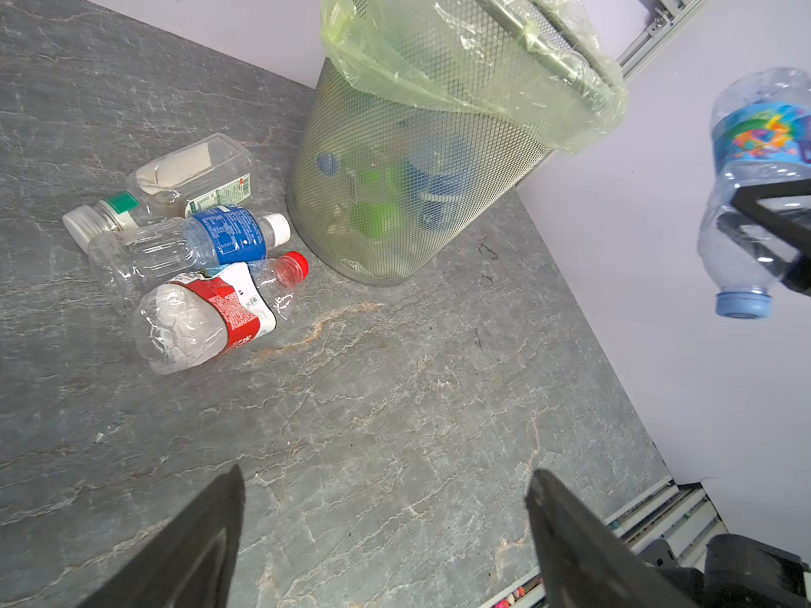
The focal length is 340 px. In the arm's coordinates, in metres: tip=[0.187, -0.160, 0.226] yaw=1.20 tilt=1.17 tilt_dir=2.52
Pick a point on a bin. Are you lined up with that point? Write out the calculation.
Bin: at (410, 200)
Spot straight below the gripper: (219, 544)
Error right in the image ≈ 0.085 m
Error up in the image ≈ 0.251 m
Image right, in the arm's axes = (cos(yaw), sin(yaw)) = (cos(1.20), sin(1.20)) = (0.362, 0.932)
Image up, in the arm's axes = (-sin(yaw), cos(yaw)) = (-0.932, 0.362)
Move = error right × image right + error up × image up = 0.085 × (0.362, 0.932) + 0.251 × (-0.932, 0.362) = (-0.203, 0.170) m
Goal = tip + move = (0.187, -0.160) + (-0.203, 0.170) = (-0.016, 0.010) m
Length of the move = √((-0.203)² + 0.170²) = 0.265 m
Lined up (within 0.02 m)? 0.265 ≥ 0.02, so no
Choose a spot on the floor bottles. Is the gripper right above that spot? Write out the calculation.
Floor bottles: at (200, 252)
Spot straight below the gripper: (219, 544)
Error right in the image ≈ -0.072 m
Error up in the image ≈ 0.181 m
Image right, in the arm's axes = (cos(yaw), sin(yaw)) = (cos(1.20), sin(1.20)) = (0.362, 0.932)
Image up, in the arm's axes = (-sin(yaw), cos(yaw)) = (-0.932, 0.362)
Move = error right × image right + error up × image up = -0.072 × (0.362, 0.932) + 0.181 × (-0.932, 0.362) = (-0.195, -0.002) m
Goal = tip + move = (0.187, -0.160) + (-0.195, -0.002) = (-0.008, -0.162) m
Length of the move = √((-0.195)² + (-0.002)²) = 0.195 m
Lined up (within 0.02 m)? 0.195 ≥ 0.02, so no
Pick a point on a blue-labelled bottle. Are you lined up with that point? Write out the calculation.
Blue-labelled bottle: at (762, 142)
Spot straight below the gripper: (219, 544)
Error right in the image ≈ 0.282 m
Error up in the image ≈ 0.233 m
Image right, in the arm's axes = (cos(yaw), sin(yaw)) = (cos(1.20), sin(1.20)) = (0.362, 0.932)
Image up, in the arm's axes = (-sin(yaw), cos(yaw)) = (-0.932, 0.362)
Move = error right × image right + error up × image up = 0.282 × (0.362, 0.932) + 0.233 × (-0.932, 0.362) = (-0.115, 0.347) m
Goal = tip + move = (0.187, -0.160) + (-0.115, 0.347) = (0.072, 0.187) m
Length of the move = √((-0.115)² + 0.347²) = 0.366 m
Lined up (within 0.02 m)? 0.366 ≥ 0.02, so no
